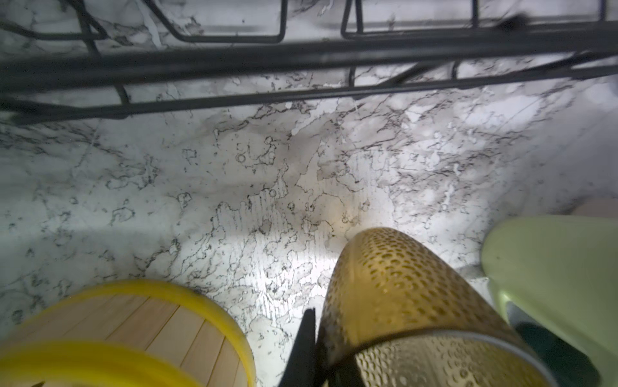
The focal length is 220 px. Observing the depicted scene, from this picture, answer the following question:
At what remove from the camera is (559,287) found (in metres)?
0.131

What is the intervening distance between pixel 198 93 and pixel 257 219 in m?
0.087

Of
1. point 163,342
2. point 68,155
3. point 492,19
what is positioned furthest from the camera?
point 492,19

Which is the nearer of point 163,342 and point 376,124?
point 163,342

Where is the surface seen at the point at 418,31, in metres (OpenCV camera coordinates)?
(0.074, -0.115, 0.158)

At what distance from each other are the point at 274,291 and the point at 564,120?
0.926 ft

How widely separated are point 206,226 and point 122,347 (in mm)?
70

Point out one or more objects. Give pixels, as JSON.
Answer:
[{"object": "amber glass tumbler", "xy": [401, 302]}]

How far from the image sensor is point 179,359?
109mm

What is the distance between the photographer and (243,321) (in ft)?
0.536

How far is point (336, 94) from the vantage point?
15.4 cm

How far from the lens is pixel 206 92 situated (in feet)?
0.463

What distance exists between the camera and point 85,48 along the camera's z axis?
128 mm

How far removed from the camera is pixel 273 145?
15.2cm

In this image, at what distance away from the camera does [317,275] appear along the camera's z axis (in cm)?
16.9

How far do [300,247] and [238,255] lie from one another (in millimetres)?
45

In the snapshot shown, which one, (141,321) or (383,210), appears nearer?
(141,321)

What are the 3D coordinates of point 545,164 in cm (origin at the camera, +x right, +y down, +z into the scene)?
(20.1, -2.9, 19.1)
